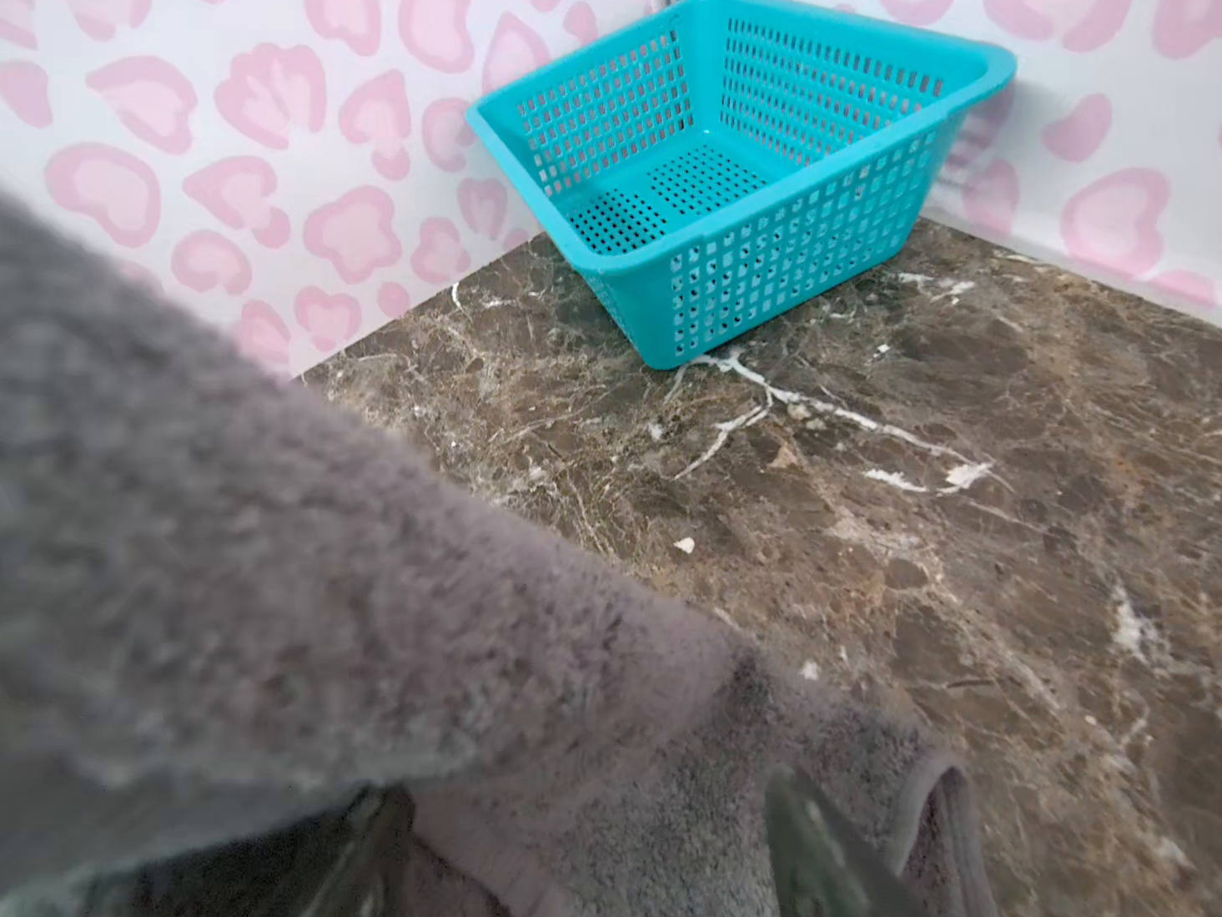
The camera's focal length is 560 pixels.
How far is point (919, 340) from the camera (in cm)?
34.1
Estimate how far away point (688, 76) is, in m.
0.54
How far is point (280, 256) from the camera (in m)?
0.53
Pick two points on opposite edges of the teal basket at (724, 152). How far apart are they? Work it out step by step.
Actual span ≈ 26.1 cm
Edges: (556, 244), (956, 38)
Span in the image = √((956 − 556)² + (244 − 38)²) = 450 px
